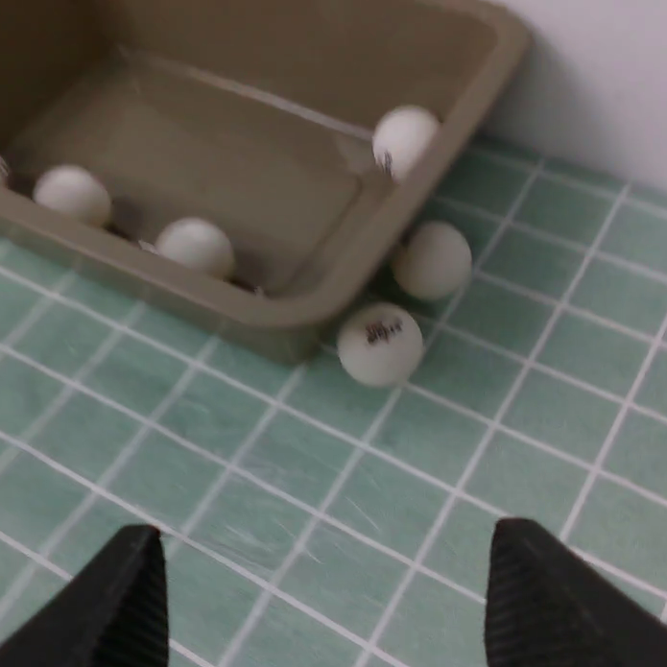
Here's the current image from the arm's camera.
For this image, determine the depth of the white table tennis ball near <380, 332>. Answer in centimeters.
around 29.8 cm
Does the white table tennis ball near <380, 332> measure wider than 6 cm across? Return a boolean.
false
